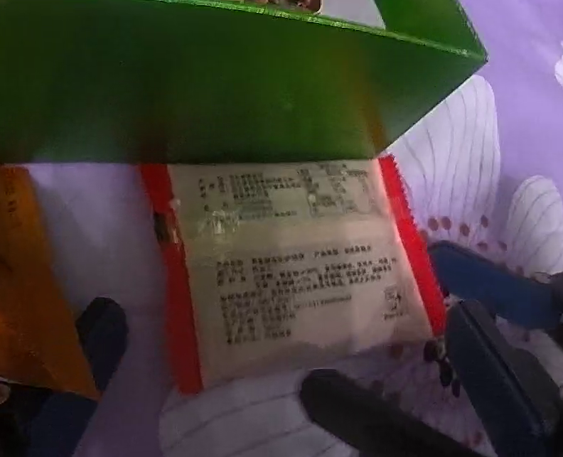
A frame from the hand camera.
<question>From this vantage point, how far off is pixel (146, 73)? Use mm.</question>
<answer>91 mm</answer>
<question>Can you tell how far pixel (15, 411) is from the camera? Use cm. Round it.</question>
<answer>7 cm</answer>
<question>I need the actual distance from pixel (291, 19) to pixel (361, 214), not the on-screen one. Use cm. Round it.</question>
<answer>8 cm</answer>
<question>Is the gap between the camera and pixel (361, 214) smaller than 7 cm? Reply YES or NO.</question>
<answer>NO</answer>
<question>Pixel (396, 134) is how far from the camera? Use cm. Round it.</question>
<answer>15 cm</answer>
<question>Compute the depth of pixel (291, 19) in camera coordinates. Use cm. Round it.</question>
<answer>8 cm</answer>
